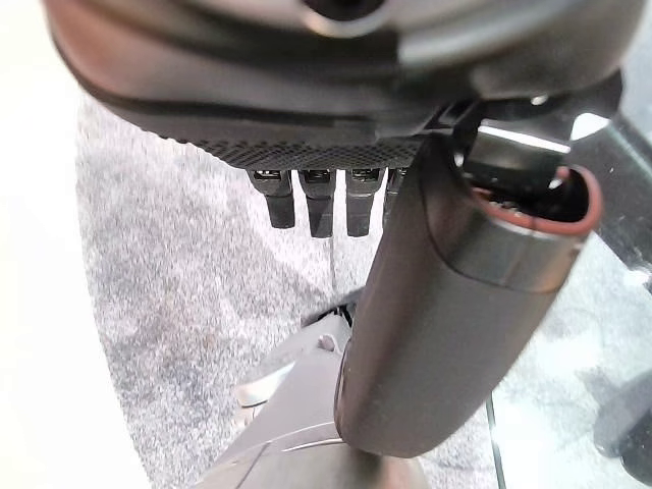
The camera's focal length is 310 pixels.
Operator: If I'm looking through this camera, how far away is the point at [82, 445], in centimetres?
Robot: Around 55.5 centimetres.
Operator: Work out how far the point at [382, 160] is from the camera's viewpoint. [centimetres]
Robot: The camera is 9.0 centimetres from the point at [382, 160].
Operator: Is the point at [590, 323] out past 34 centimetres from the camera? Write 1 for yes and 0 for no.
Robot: 1
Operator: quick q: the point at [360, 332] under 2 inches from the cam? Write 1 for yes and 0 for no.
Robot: 0
